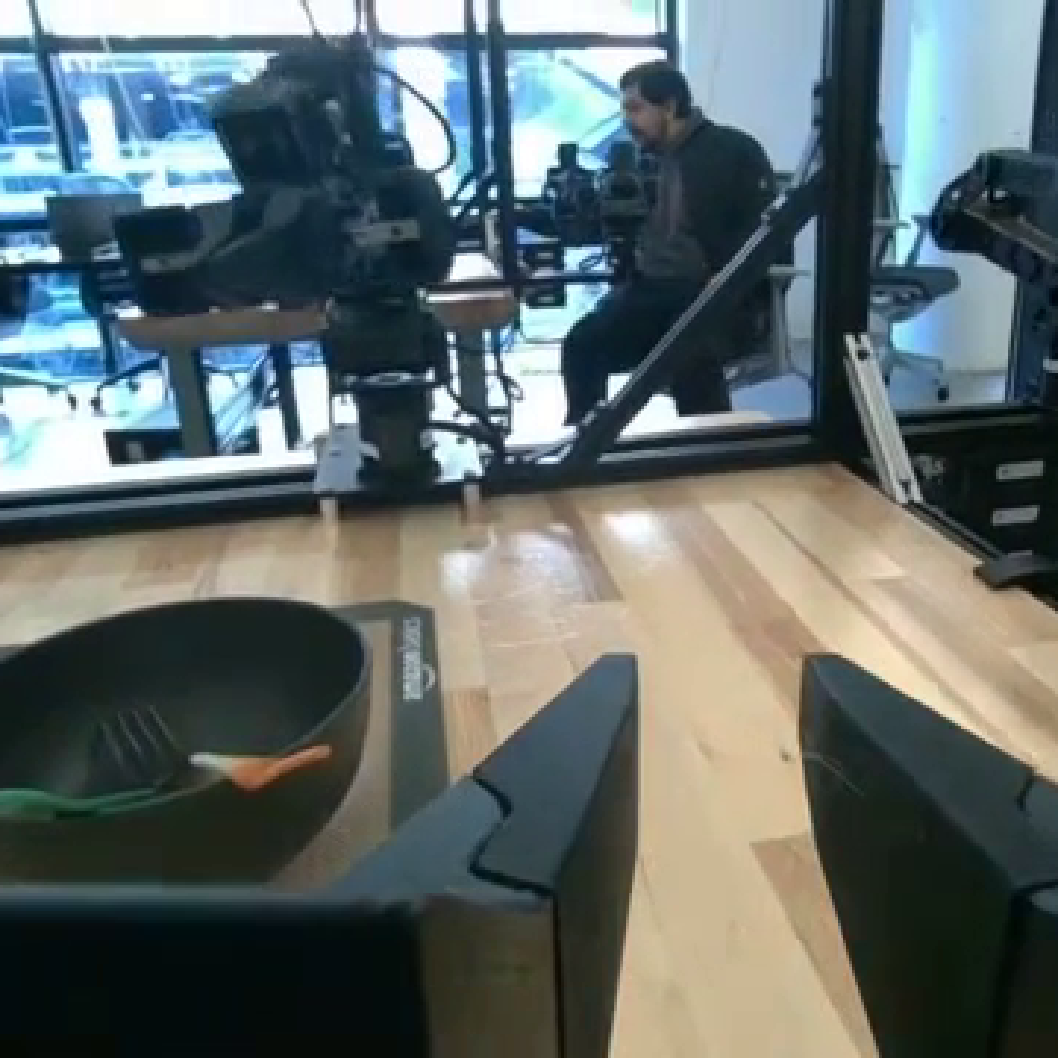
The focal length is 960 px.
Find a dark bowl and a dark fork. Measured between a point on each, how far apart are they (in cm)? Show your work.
Dark bowl: at (251, 665), depth ≈ 40.3 cm
Dark fork: at (139, 750), depth ≈ 38.3 cm
Difference in the image plane ≈ 5.0 cm
Depth difference = 40.3 − 38.3 = 2.0 cm
Total distance = √(difference in the image plane² + depth difference²) = √(5.0² + 2.0²) = 5.4 cm
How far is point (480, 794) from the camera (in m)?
0.07
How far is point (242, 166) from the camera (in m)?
0.53
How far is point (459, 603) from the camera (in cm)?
57.9
